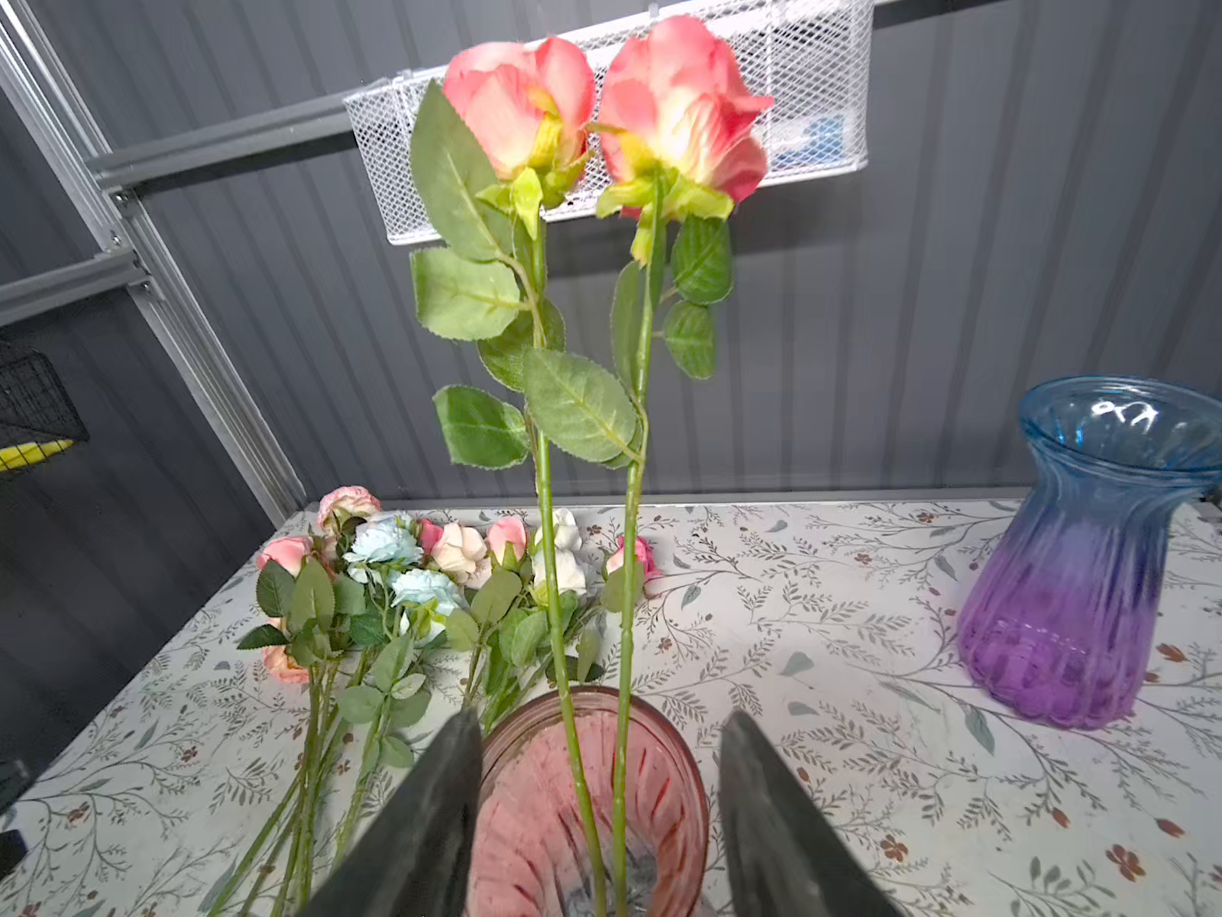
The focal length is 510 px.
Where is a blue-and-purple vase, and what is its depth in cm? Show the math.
Location: (1084, 571)
Endpoints: (1000, 702), (1165, 383)
Size in pixels = √((1165 - 1000)² + (702 - 383)²) = 359 px
Physical size ≈ 22.9 cm
Distance = focal length · physical size / size in pixels = 510 · 22.9 / 359 = 32.5 cm
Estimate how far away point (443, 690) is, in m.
0.498
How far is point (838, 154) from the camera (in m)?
0.359
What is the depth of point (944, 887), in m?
0.316
